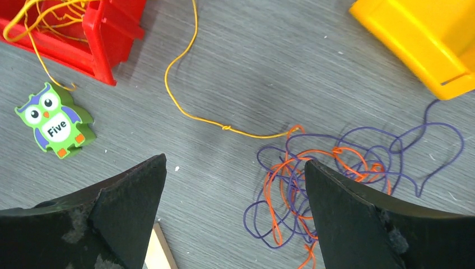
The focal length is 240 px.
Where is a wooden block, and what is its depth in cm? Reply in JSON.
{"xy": [159, 258], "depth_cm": 25.8}
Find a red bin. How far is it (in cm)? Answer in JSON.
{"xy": [109, 28], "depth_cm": 19.0}
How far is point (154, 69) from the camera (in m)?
0.251
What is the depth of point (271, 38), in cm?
24.3
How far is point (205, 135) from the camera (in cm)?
25.6
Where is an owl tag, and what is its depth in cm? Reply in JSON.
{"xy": [58, 120], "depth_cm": 24.3}
